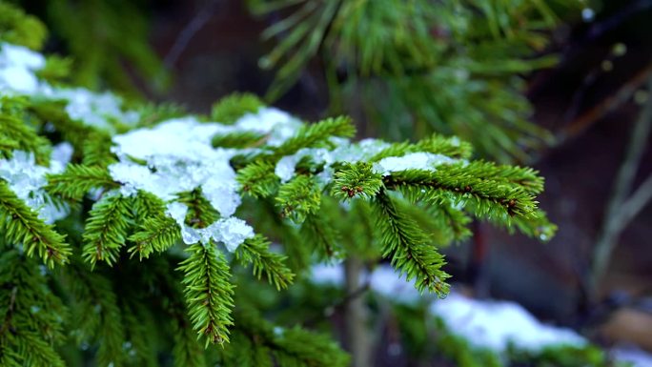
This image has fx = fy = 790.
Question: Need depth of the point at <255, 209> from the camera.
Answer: about 0.520 m

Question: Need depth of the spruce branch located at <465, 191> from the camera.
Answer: about 0.386 m

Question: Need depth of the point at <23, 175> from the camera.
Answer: about 0.436 m

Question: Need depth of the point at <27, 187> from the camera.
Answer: about 0.433 m

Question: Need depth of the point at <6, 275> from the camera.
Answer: about 0.437 m

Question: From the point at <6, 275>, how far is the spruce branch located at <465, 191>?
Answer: about 0.255 m

